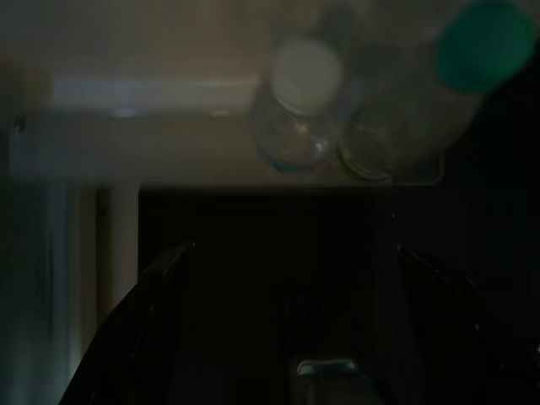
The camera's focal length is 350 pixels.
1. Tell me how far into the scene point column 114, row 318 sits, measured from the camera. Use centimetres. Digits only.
7.3
